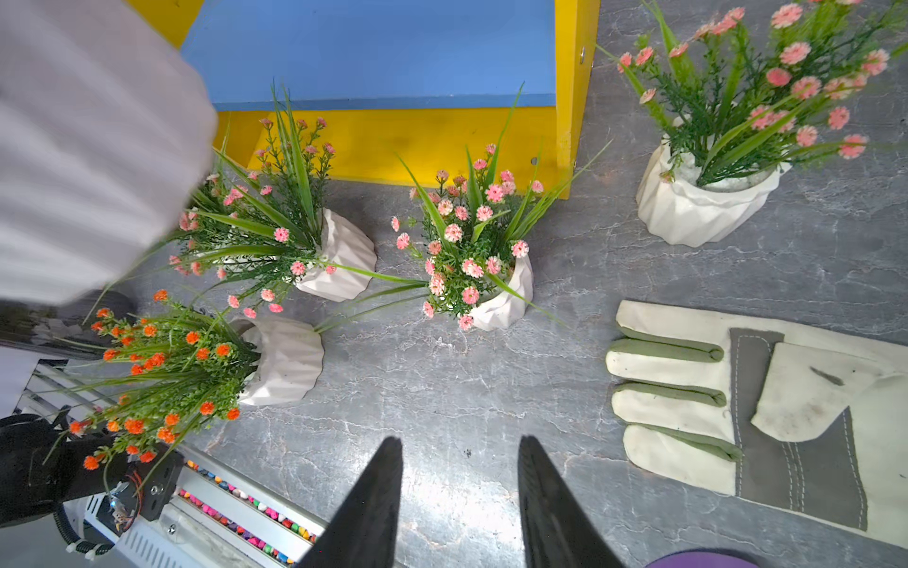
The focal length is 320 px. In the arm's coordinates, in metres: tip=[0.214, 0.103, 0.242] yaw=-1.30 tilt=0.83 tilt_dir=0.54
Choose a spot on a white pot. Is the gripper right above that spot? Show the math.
White pot: pixel (499, 310)
Where the gripper would land: (526, 413)
Offset right in the picture ≈ -0.010 m
Offset up in the picture ≈ 0.079 m
Picture right, in the arm's axes = (cos(yaw), sin(yaw)) = (cos(-1.30), sin(-1.30)) = (0.267, -0.964)
Picture up, in the arm's axes = (-sin(yaw), cos(yaw)) = (0.964, 0.267)
Move = offset right × picture right + offset up × picture up = -0.010 × (0.267, -0.964) + 0.079 × (0.964, 0.267) = (0.073, 0.031) m
Target = tip + move = (0.214, 0.103) + (0.073, 0.031) = (0.287, 0.134) m
Distance to move = √(0.073² + 0.031²) = 0.079 m
Lined up (within 0.02 m)? 0.079 ≥ 0.02, so no
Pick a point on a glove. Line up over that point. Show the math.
Glove: pixel (761, 409)
Where the gripper would land: (526, 413)
Offset right in the picture ≈ 0.182 m
Offset up in the picture ≈ 0.006 m
Picture right, in the arm's axes = (cos(yaw), sin(yaw)) = (cos(-1.30), sin(-1.30)) = (0.267, -0.964)
Picture up, in the arm's axes = (-sin(yaw), cos(yaw)) = (0.964, 0.267)
Move = offset right × picture right + offset up × picture up = 0.182 × (0.267, -0.964) + 0.006 × (0.964, 0.267) = (0.054, -0.174) m
Target = tip + move = (0.214, 0.103) + (0.054, -0.174) = (0.268, -0.071) m
Distance to move = √(0.054² + (-0.174)²) = 0.182 m
Lined up to begin with (within 0.02 m)? 0.182 ≥ 0.02, so no
